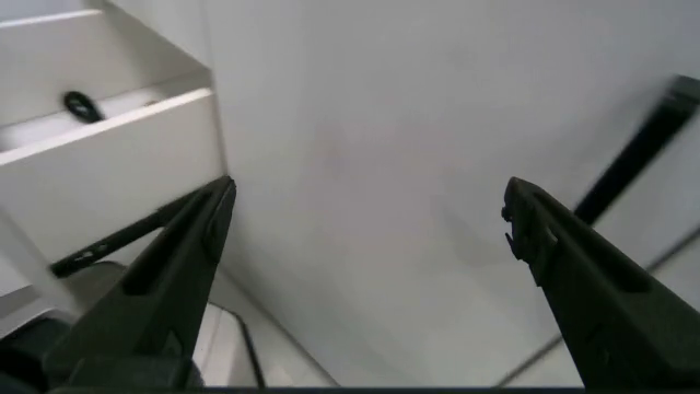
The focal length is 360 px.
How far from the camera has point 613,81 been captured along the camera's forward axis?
0.152 metres

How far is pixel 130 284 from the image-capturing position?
78 mm

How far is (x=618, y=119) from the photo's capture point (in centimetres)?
15.9

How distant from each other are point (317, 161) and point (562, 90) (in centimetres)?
20.9

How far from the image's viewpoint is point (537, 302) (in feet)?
0.790

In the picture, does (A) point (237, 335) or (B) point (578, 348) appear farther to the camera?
(A) point (237, 335)

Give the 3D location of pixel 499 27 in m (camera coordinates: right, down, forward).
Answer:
(0.074, -0.082, 0.172)

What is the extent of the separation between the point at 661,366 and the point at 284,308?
56.4 centimetres

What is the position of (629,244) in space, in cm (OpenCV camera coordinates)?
(14.9, 2.5, 18.6)

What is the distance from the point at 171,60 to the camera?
26.22 inches

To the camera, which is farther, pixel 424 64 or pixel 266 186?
pixel 266 186

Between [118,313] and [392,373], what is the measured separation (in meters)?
0.430

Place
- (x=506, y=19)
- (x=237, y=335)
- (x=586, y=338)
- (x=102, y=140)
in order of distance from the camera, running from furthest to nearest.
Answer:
(x=237, y=335), (x=102, y=140), (x=506, y=19), (x=586, y=338)

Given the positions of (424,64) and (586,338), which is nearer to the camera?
(586,338)

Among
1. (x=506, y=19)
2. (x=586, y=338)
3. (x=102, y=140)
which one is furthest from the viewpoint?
(x=102, y=140)

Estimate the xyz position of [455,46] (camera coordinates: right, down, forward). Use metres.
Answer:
(0.058, -0.081, 0.192)

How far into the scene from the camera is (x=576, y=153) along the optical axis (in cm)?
17.9

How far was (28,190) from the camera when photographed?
1.068 feet

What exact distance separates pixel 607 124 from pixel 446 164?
3.64 inches

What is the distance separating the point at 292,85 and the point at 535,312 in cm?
25.5

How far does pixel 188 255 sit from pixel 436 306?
0.886 feet

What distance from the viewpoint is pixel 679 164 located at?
156 millimetres

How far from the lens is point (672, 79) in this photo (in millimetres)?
139
